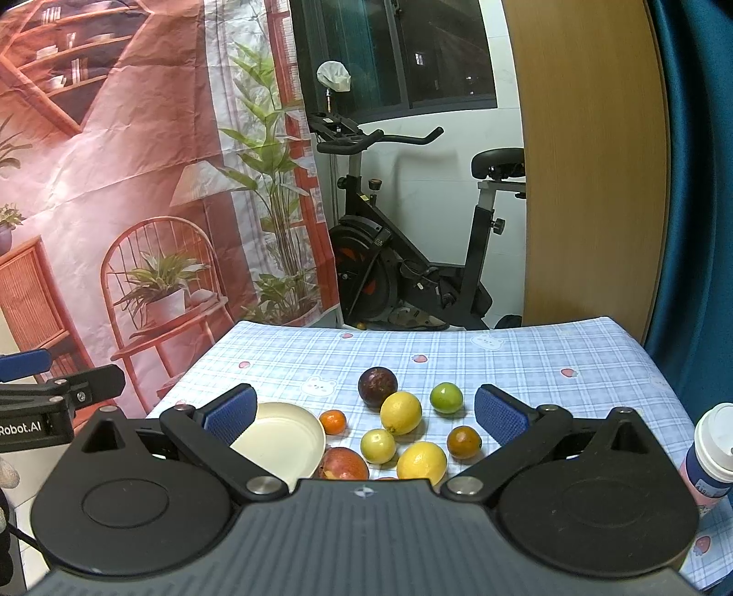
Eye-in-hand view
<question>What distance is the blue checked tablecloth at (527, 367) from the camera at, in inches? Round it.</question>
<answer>Roughly 21 inches</answer>
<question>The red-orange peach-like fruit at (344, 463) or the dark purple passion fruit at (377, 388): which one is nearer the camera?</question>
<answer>The red-orange peach-like fruit</answer>
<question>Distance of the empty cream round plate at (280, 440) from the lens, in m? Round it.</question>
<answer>Roughly 0.46 metres</answer>
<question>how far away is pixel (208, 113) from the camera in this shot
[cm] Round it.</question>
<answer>Roughly 91 centimetres</answer>
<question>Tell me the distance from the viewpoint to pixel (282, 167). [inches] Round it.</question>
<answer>Roughly 47 inches</answer>
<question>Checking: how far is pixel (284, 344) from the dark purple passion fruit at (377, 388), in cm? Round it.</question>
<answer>Roughly 30 centimetres</answer>
